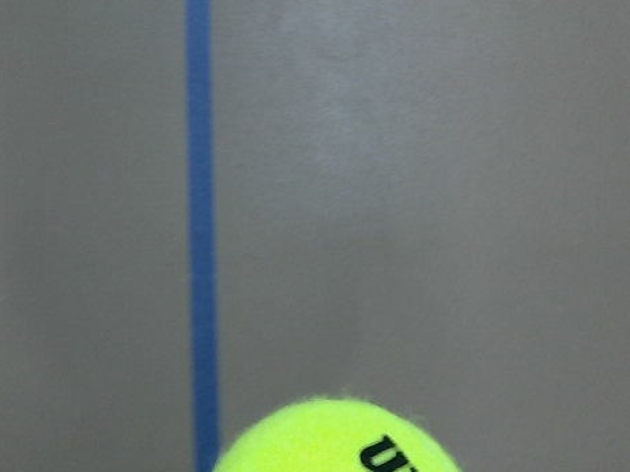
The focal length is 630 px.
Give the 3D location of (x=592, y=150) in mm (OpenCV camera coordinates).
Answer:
(109, -33, 252)

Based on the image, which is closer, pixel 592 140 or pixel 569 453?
pixel 569 453

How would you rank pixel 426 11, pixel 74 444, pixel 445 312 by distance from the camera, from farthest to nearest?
pixel 426 11
pixel 445 312
pixel 74 444

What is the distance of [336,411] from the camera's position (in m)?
0.174

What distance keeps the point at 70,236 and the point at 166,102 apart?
0.202 feet

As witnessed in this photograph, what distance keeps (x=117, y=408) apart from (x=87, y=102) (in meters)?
0.113

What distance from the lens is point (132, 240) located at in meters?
0.227

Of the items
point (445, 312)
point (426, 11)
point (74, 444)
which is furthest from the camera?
point (426, 11)

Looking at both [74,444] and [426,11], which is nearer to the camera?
[74,444]

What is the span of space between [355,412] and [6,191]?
0.149m

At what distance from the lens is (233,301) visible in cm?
22.7

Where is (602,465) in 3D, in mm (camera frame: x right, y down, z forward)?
(104, 84, 230)

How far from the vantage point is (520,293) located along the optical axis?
0.782ft

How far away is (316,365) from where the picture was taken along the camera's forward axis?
0.226 meters

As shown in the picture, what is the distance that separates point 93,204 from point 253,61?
8.2 cm

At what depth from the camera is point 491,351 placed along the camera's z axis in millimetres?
233

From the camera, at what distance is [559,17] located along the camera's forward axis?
260 millimetres

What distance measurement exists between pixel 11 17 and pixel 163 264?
0.112 meters

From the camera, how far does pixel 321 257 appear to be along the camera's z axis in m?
0.233

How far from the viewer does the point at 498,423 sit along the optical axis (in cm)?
22.9

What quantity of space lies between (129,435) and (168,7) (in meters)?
0.161

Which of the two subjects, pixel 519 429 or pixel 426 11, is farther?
pixel 426 11

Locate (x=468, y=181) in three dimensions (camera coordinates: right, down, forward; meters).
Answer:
(0.059, -0.021, 0.244)
